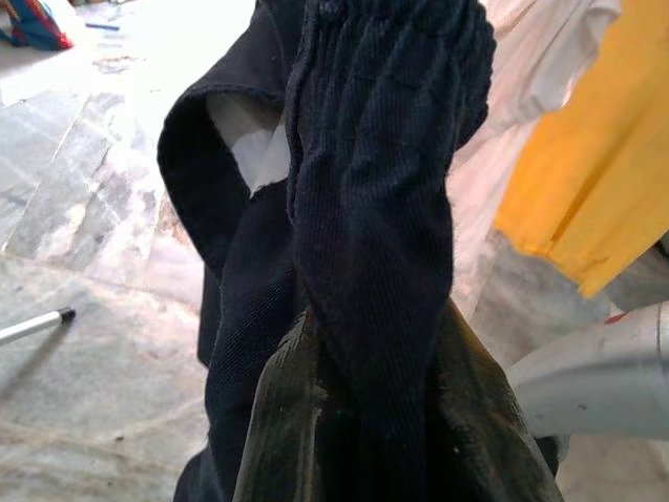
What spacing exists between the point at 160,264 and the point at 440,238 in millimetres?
1034

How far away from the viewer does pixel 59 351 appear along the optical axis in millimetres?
832

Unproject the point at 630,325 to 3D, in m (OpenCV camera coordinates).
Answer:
(0.240, 0.060, 0.340)

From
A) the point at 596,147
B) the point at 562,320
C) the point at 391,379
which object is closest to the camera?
the point at 391,379

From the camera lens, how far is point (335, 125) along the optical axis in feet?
0.232

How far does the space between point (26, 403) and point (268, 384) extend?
3.013 feet

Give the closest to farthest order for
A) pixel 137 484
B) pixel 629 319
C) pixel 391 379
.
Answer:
pixel 391 379 < pixel 629 319 < pixel 137 484

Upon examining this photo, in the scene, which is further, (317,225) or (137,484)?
(137,484)

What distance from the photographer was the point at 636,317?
1.119ft

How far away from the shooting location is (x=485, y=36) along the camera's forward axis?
7.8cm

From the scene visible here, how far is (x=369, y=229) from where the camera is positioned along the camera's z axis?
6.2 cm

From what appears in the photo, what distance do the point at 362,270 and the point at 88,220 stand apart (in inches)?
46.54

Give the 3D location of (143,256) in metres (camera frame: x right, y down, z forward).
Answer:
(-0.453, 0.014, 1.013)

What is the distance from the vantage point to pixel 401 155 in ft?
0.214

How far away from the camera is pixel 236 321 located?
10.5 centimetres

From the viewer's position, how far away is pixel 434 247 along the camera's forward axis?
0.207 ft

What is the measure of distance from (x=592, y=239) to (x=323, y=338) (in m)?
1.016

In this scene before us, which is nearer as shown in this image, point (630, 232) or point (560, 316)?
point (630, 232)

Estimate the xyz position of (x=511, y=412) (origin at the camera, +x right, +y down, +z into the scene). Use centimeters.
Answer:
(2.5, 2.3, 6.0)

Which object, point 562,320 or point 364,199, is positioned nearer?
point 364,199

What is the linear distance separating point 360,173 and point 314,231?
11 mm

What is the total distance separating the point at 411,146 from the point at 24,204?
1285 millimetres

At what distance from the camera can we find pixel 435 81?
6.9cm
